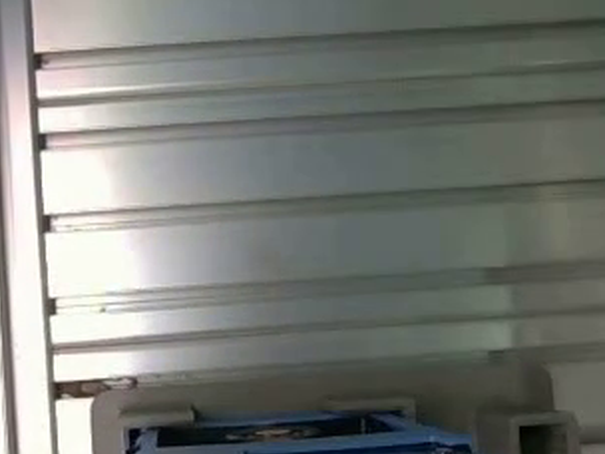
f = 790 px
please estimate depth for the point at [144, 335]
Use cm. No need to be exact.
36 centimeters.

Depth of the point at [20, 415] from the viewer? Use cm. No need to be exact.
35 centimeters.

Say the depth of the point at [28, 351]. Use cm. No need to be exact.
35 centimeters.

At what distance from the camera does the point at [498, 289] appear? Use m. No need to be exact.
0.40 meters.

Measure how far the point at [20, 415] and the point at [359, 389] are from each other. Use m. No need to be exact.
0.16 meters.

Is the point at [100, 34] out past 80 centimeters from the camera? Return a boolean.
False

